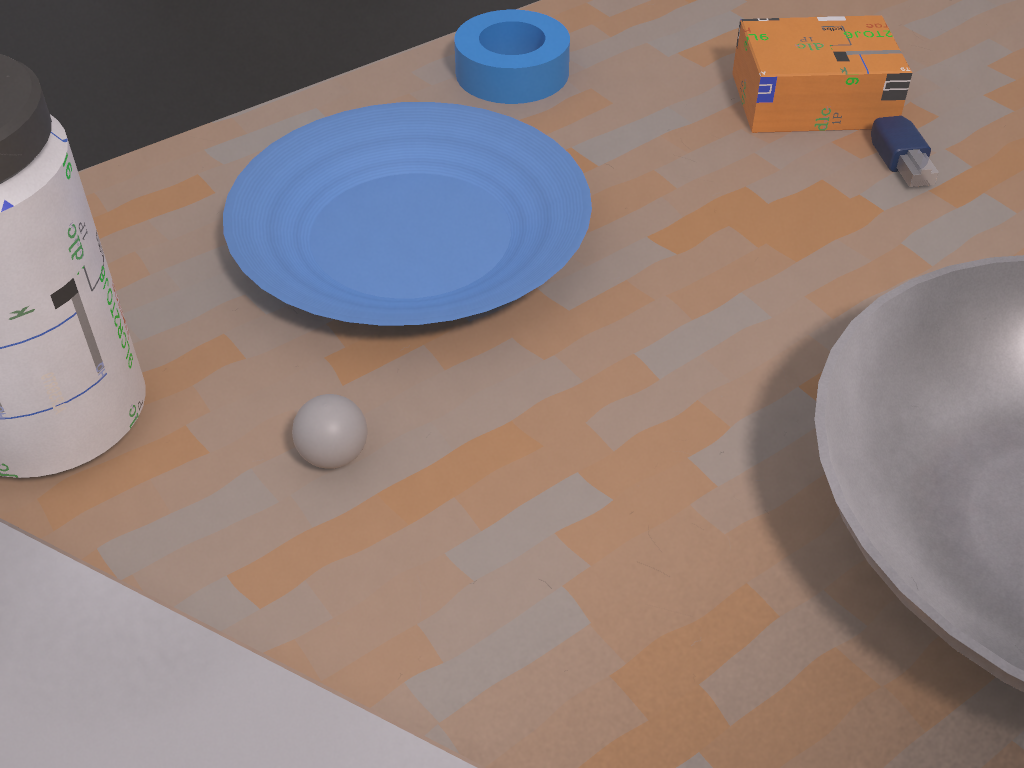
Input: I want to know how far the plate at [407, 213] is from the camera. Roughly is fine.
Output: 50 cm
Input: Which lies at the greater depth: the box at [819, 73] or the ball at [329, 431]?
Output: the box
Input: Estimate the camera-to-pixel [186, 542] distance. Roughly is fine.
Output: 39 cm
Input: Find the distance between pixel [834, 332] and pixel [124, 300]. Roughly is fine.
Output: 28 cm
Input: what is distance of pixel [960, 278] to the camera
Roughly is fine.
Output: 42 cm
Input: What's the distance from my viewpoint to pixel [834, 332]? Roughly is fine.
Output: 45 cm
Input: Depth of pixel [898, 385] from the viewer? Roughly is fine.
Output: 41 cm
